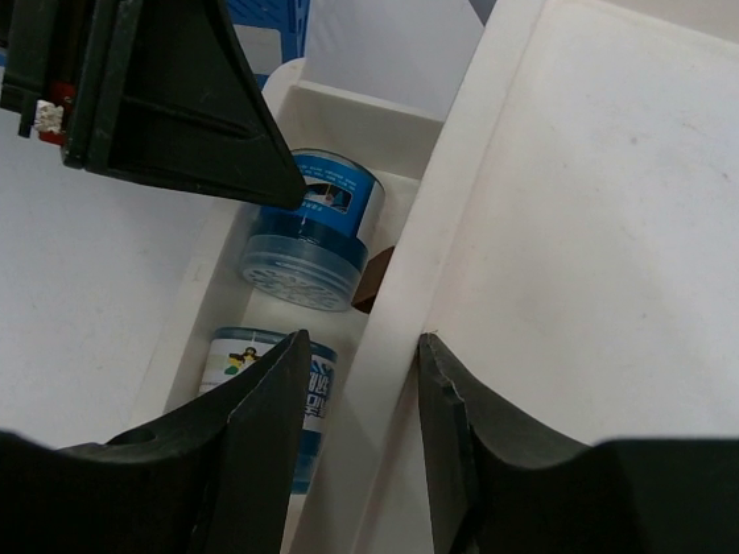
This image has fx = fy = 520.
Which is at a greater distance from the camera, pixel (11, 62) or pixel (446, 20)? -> The farther one is pixel (446, 20).
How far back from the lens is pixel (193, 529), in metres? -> Estimated at 0.061 metres.
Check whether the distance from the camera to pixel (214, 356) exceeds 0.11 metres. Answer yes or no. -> Yes.
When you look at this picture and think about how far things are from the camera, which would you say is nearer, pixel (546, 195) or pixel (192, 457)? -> Pixel (192, 457) is closer to the camera.
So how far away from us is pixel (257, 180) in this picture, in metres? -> 0.194 metres or so.
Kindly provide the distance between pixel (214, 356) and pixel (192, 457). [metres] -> My estimate is 0.192 metres.
